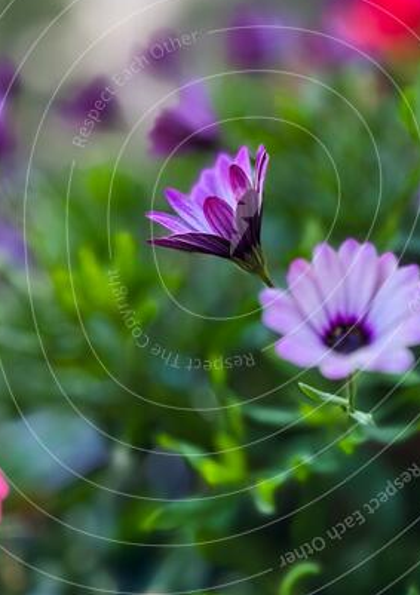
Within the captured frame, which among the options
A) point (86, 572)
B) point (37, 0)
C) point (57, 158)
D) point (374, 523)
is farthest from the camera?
point (37, 0)

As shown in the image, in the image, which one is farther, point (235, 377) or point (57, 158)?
point (57, 158)

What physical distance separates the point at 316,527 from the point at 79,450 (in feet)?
0.37

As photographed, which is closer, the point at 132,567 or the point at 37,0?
the point at 132,567

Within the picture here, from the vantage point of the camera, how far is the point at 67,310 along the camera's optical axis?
1.30ft

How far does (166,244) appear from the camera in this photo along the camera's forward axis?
0.27 meters

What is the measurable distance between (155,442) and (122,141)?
217mm

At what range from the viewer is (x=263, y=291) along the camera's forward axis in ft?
1.16

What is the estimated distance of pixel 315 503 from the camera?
0.36 m

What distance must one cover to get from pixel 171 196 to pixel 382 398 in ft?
0.41

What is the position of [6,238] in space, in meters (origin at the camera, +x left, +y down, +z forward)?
(0.09, -0.03, 0.49)

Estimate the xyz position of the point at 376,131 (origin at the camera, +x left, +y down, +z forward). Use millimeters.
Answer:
(-64, -64, 442)

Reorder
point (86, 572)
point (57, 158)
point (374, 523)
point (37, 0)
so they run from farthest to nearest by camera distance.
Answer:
1. point (37, 0)
2. point (57, 158)
3. point (86, 572)
4. point (374, 523)

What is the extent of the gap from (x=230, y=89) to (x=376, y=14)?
0.13 m

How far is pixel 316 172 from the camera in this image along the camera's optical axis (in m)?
0.42

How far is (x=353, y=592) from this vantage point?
37 cm

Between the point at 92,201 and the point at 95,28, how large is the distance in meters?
0.29

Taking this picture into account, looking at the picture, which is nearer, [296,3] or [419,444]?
[419,444]

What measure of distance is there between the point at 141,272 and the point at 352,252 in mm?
115

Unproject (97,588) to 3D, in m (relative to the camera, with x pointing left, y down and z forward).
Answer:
(0.04, 0.11, 0.44)

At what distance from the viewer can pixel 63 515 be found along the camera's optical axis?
1.49 feet

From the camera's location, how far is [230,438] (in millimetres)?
364

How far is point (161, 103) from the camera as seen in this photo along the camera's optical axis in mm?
468
